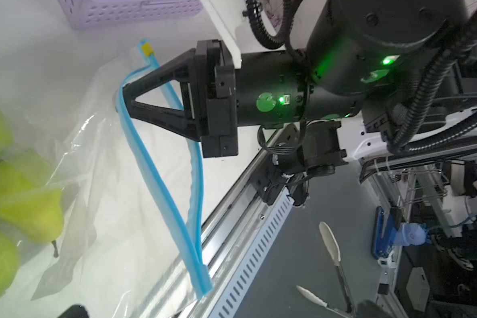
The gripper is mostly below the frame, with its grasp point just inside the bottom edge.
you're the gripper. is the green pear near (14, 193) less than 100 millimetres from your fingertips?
nope
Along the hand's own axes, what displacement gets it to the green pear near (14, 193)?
left 195 millimetres, then down 50 millimetres, then forward 151 millimetres
